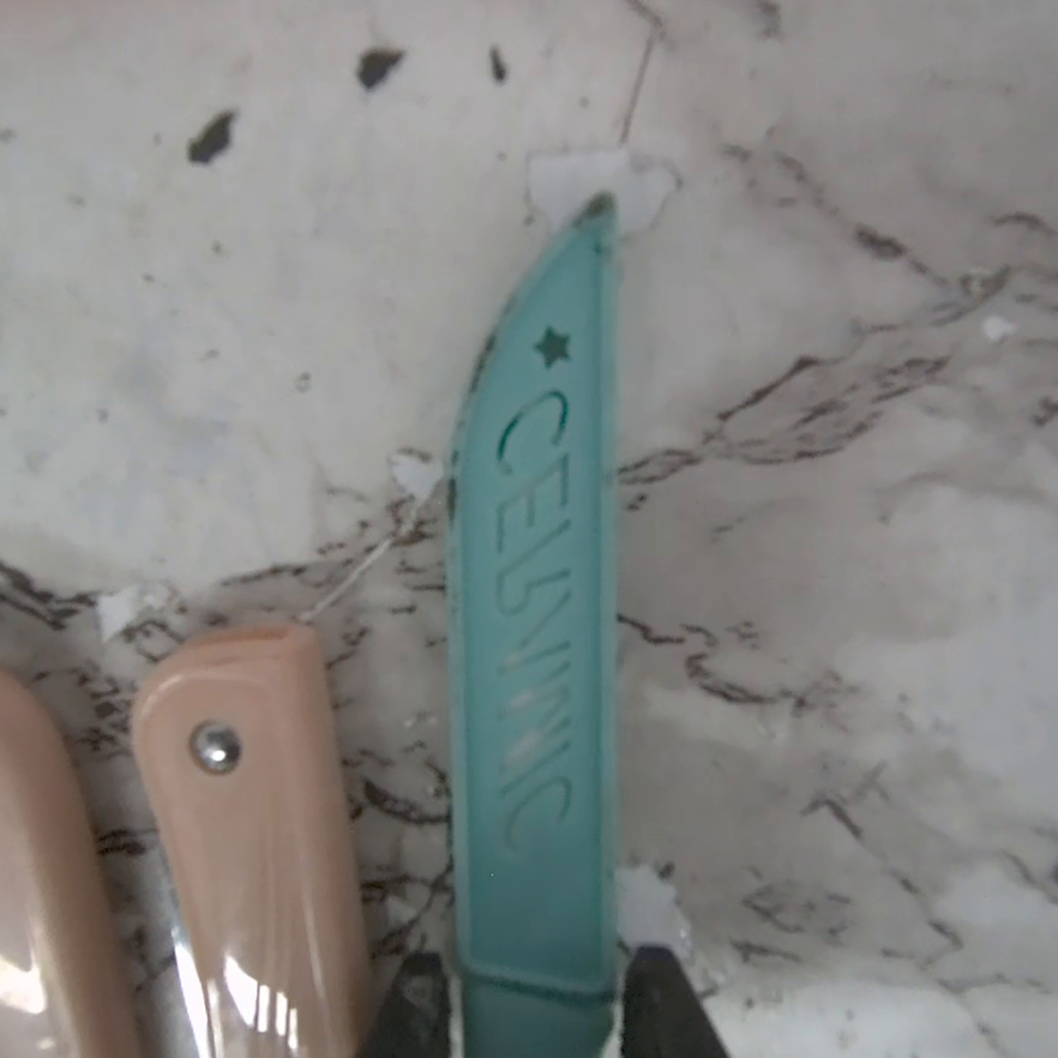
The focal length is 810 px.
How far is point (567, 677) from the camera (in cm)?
8.8
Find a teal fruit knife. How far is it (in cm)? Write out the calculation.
Position in the image: (530, 499)
Opposite edges: (454, 732), (614, 732)
Size in pixels = 614 - 454 = 160 px
Actual size ≈ 1.8 cm
Distance from the camera = focal length · actual size / size in pixels = 810 · 1.8 / 160 = 9.1 cm
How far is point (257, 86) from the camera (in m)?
0.088
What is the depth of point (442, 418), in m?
0.093
